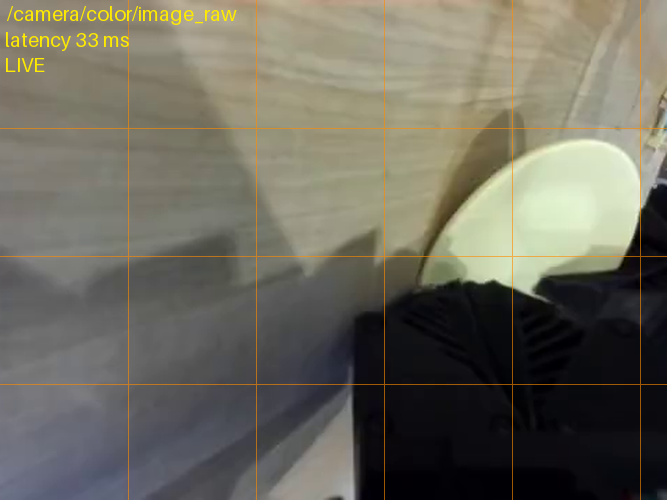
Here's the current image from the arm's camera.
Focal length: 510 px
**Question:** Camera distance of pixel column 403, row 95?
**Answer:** 137 mm

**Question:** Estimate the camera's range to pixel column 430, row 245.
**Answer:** 194 mm

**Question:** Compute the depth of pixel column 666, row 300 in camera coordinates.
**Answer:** 229 mm

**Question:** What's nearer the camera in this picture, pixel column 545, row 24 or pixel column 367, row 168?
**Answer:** pixel column 367, row 168

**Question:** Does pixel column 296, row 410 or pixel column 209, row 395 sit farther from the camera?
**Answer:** pixel column 296, row 410

